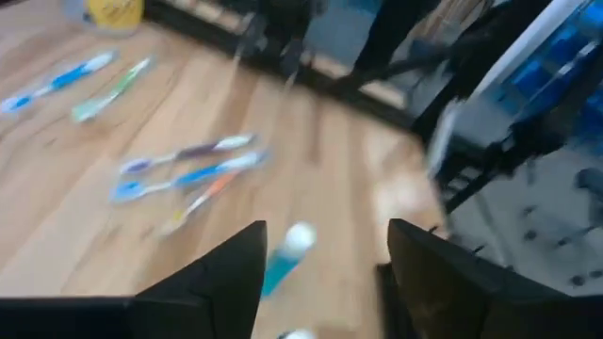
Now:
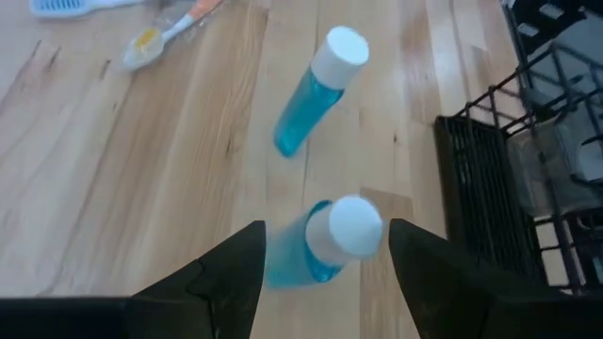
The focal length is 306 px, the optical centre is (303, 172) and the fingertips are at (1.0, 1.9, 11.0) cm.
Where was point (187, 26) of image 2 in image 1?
[203, 202]
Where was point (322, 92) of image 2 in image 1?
[285, 261]
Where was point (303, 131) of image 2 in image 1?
[274, 282]
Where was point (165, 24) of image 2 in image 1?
[188, 203]
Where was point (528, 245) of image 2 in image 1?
out of view
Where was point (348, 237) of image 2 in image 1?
out of view
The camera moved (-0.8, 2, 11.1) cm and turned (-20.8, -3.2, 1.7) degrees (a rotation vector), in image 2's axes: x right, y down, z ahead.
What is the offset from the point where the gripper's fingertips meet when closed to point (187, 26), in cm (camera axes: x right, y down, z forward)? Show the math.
In image 1: (203, 202)
Lens distortion: small
With the camera's turn undone = (203, 202) rotated by (20.8, 3.2, -1.7) degrees = (218, 92)
Shift in y = 92 − 26 = 66 px
Pixels from centre = 92 − 172 = -80 px
Depth = (focal length × move down − pixels from centre × move ahead) / shift = (306 × 2 − (-80) × 11.1) / 66 = (612 − (-888)) / 66 = 1500 / 66 = 22.7 cm
Right of the camera = (x − centre x) × depth / focal length = (187 − 303) × 22.7 / 306 = -8.6 cm
Down from the camera = (y − centre y) × depth / focal length = (26 − 172) × 22.7 / 306 = -10.8 cm
From the fingertips = (right, down, depth) − fingertips = (-8.6, -10.8, 22.7) − (1.0, 1.9, 11.0) = (-9.6, -12.7, 11.7) cm
Is that point where the fingertips would close? no
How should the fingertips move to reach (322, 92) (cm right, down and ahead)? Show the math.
In image 1: (285, 261)
Lens distortion: small
With the camera's turn undone = (285, 261) rotated by (20.8, 3.2, -1.7) degrees = (304, 148)
Shift in y = 148 − 92 = 56 px
Pixels from centre = 148 − 172 = -24 px
Depth = (focal length × move down − pixels from centre × move ahead) / shift = (306 × 2 − (-24) × 11.1) / 56 = (612 − (-266.4)) / 56 = 878.4 / 56 = 15.7 cm
Right of the camera = (x − centre x) × depth / focal length = (322 − 303) × 15.7 / 306 = 1.0 cm
Down from the camera = (y − centre y) × depth / focal length = (92 − 172) × 15.7 / 306 = -4.1 cm
From the fingertips = (right, down, depth) − fingertips = (1.0, -4.1, 15.7) − (1.0, 1.9, 11.0) = (0.0, -6.0, 4.7) cm
Is that point where the fingertips would close? no
